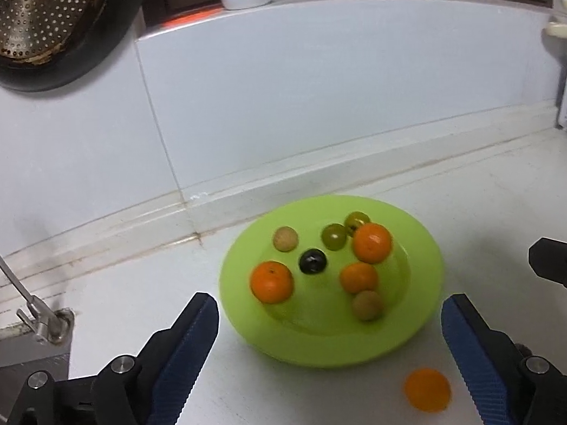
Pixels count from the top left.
In a mirrored copy of this image, which would be further right, the tan round fruit near (367, 306) or the orange fruit near (272, 282)? -> The orange fruit
Could a hand that only just wraps around the orange fruit near (272, 282) manage to wrap around the green plate near (313, 328)? -> No
With a close-up lens at one fixed working distance, which of the orange fruit near (272, 282) or the green plate near (313, 328) would take more scanning to image completely? -> The green plate
Suppose a light puff of air blows the orange fruit near (272, 282) slightly toward the camera's left. Do the orange fruit near (272, 282) and the tan round fruit near (367, 306) end up closer together or further apart? -> Further apart
